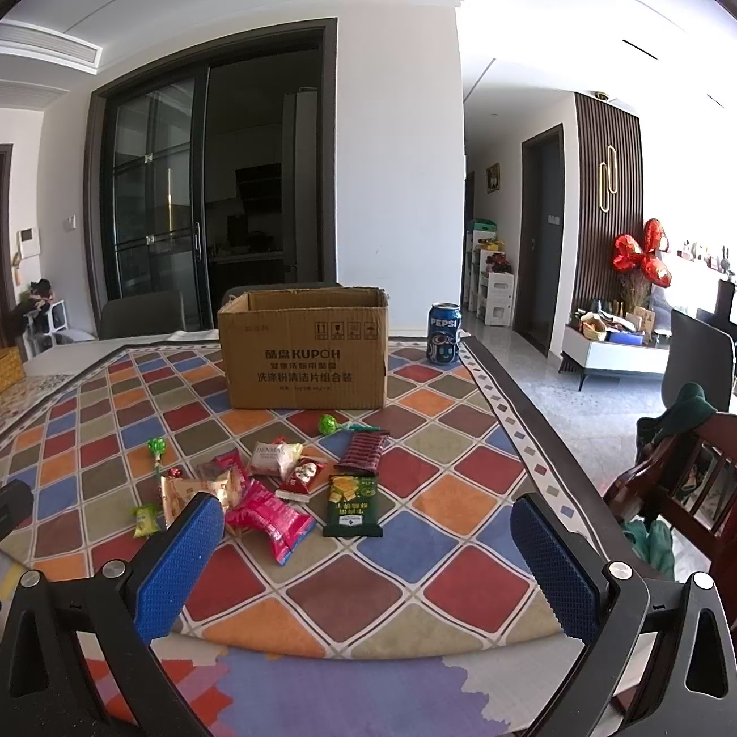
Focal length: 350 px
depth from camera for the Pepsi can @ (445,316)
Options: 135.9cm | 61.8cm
61.8cm
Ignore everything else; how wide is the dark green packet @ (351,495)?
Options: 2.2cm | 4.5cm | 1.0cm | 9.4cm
4.5cm
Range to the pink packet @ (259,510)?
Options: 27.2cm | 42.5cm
27.2cm
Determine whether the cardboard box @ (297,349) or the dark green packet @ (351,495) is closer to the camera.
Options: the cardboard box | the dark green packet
the dark green packet
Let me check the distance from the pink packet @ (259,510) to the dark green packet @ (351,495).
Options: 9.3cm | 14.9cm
9.3cm
